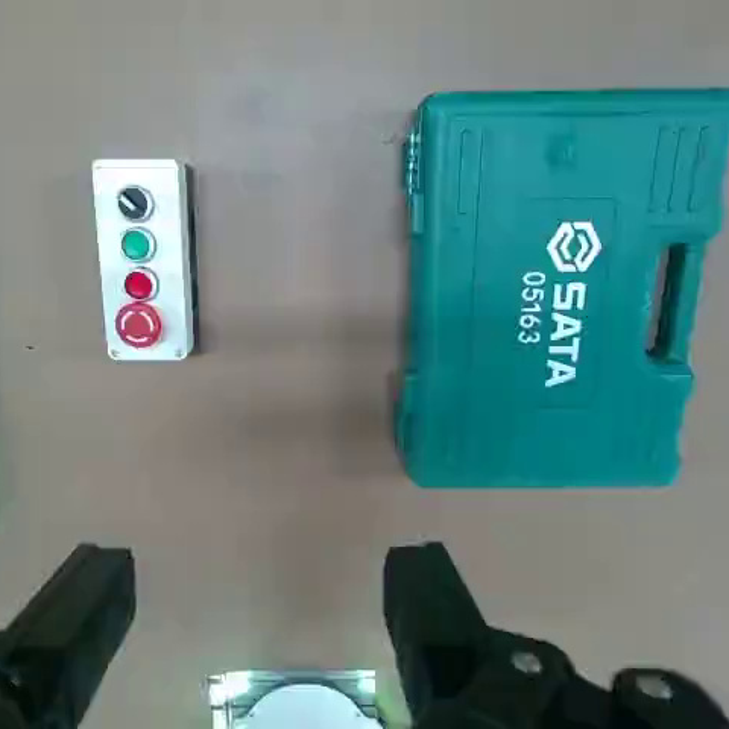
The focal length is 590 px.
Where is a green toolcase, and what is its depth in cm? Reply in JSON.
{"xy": [541, 424], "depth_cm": 52.7}
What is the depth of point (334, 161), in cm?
53.9
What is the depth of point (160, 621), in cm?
67.9
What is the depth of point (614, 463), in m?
0.54
